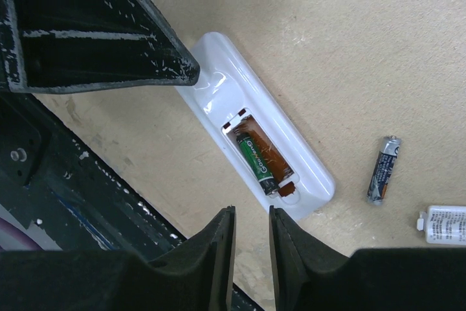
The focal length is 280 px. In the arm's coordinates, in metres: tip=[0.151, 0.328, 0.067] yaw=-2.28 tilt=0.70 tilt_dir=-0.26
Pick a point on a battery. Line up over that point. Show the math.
Battery: pixel (389, 150)
Going straight down, the gripper lands at: (268, 193)
Gap right in the image: about 0.067 m
Gap up in the image: about 0.027 m
Image right, in the arm's axes = (cos(yaw), sin(yaw)) = (cos(-2.28), sin(-2.28)) = (-0.651, -0.759)
Image up, in the arm's axes = (-sin(yaw), cos(yaw)) = (0.759, -0.651)
Move = gap right * image right + gap up * image up = 0.067 * (-0.651, -0.759) + 0.027 * (0.759, -0.651) = (-0.023, -0.068) m
Goal = tip + move = (0.151, 0.328) + (-0.023, -0.068) = (0.128, 0.260) m
Distance to move = sqrt((-0.023)^2 + (-0.068)^2) = 0.072 m
Lined up to begin with (within 0.02 m)? 0.072 >= 0.02, so no
